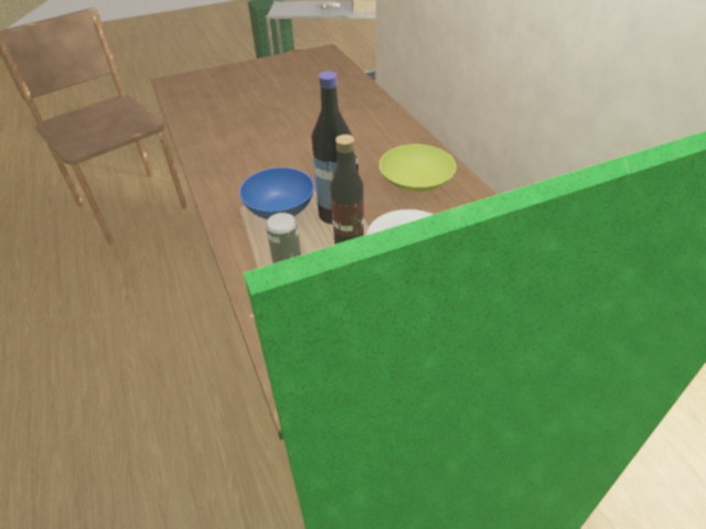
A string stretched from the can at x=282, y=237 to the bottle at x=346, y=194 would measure 14.1 centimeters.
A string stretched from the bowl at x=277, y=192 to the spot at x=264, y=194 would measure 3.0 centimeters.
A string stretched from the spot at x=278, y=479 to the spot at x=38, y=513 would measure 71.0 centimeters.
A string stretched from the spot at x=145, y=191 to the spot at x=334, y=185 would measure 208.2 centimeters.
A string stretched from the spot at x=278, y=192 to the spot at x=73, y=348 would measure 131.5 centimeters.
